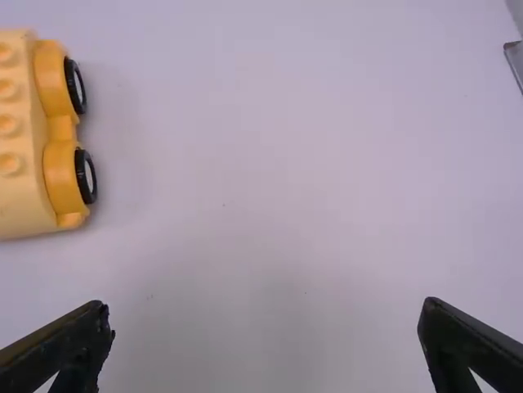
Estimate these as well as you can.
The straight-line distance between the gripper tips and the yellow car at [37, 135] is 11.8 centimeters.
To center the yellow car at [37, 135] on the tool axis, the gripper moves 9.4 centimeters left and 3.9 centimeters up.
